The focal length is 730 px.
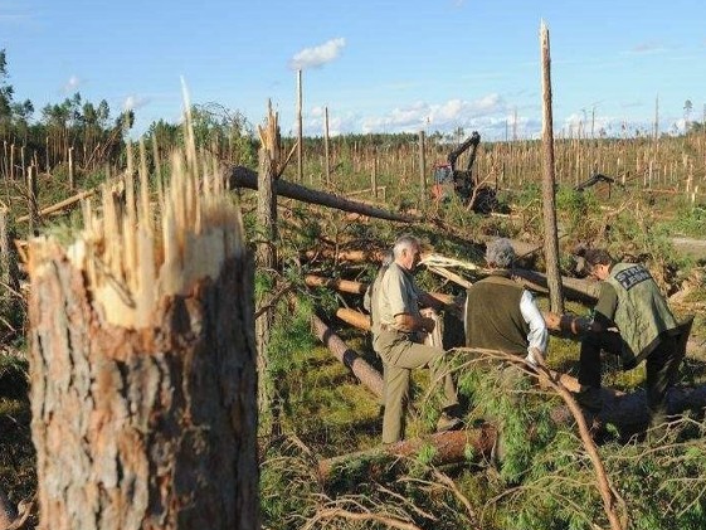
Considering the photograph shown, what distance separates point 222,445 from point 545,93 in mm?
7307

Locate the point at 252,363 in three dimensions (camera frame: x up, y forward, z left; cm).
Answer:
(-23, 167, 23)

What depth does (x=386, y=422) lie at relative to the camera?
547 cm

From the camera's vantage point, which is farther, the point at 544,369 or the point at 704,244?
the point at 704,244

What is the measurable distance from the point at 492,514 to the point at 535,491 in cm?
74

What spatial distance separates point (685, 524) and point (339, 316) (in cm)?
517

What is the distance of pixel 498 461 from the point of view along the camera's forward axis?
4851mm

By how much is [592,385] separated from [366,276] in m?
3.87

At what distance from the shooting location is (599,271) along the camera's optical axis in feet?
18.3

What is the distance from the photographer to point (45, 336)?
4.99 feet

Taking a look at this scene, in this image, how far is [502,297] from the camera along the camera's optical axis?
17.0 ft

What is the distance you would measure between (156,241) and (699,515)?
297 centimetres

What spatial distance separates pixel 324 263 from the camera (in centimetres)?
904

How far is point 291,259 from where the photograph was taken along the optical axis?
25.8ft

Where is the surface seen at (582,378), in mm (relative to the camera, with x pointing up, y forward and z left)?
(-858, 5537, -1733)

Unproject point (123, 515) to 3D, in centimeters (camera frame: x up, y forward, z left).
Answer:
(-52, 150, 48)

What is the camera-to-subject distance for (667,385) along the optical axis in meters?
5.47

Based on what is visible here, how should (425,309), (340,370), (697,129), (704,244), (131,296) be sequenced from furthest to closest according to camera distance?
(697,129) → (704,244) → (340,370) → (425,309) → (131,296)

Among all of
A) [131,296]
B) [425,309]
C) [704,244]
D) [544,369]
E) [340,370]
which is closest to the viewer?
[131,296]

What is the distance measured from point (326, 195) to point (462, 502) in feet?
14.3

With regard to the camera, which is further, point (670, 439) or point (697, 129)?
point (697, 129)

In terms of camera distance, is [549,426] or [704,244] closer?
[549,426]

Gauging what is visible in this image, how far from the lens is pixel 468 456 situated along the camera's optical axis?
4.32 m
